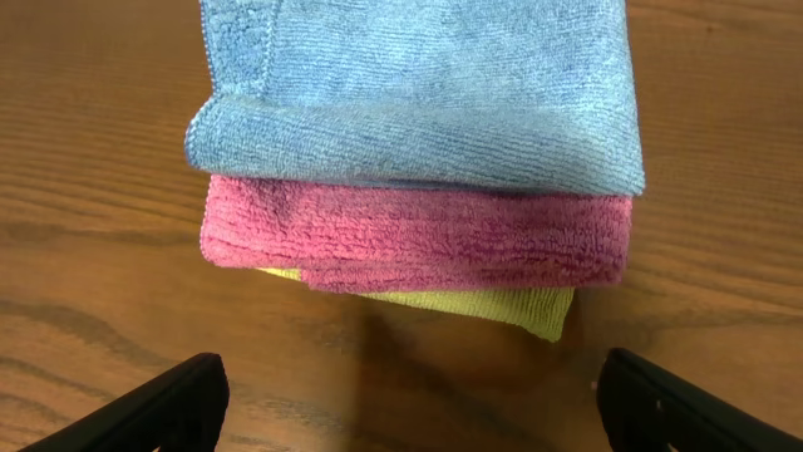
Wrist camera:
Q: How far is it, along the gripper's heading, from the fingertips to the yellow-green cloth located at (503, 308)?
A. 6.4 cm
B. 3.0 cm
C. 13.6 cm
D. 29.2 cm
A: A.
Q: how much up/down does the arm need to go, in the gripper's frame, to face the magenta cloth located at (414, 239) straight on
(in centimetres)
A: 0.5 cm up.
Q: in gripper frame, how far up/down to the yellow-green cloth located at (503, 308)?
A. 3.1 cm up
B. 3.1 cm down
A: B.
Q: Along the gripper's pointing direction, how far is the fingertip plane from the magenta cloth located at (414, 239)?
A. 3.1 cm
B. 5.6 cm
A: B.
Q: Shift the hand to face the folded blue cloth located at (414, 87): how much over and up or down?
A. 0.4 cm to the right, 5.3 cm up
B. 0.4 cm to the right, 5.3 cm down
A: A.
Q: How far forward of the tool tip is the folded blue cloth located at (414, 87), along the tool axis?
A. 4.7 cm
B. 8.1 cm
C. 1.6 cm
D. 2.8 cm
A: B.
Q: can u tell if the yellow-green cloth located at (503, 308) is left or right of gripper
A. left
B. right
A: B.
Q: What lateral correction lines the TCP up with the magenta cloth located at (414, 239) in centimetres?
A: 0.4 cm to the right.
